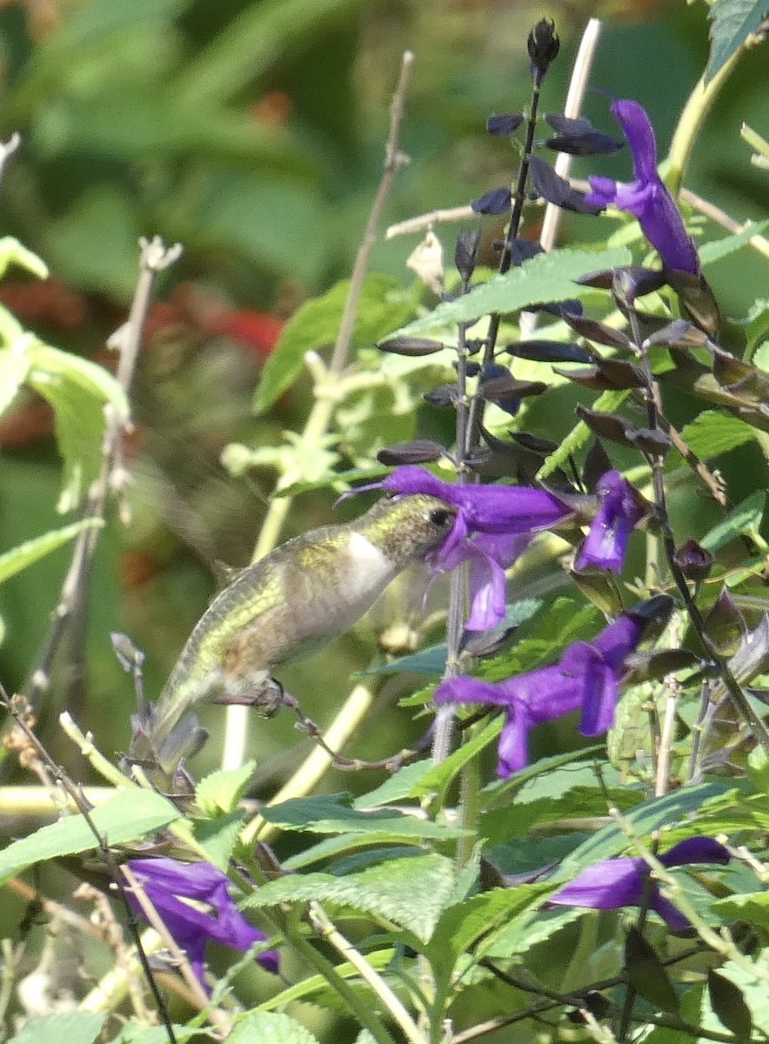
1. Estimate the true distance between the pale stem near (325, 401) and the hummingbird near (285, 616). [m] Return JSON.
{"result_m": 0.084}
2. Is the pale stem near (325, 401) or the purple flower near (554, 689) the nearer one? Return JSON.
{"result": "purple flower"}
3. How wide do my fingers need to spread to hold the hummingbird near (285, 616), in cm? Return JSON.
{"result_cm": 2.3}
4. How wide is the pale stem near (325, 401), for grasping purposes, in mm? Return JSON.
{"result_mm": 4}
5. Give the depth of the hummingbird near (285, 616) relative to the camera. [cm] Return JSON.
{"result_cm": 48.6}
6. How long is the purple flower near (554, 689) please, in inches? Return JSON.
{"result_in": 1.3}
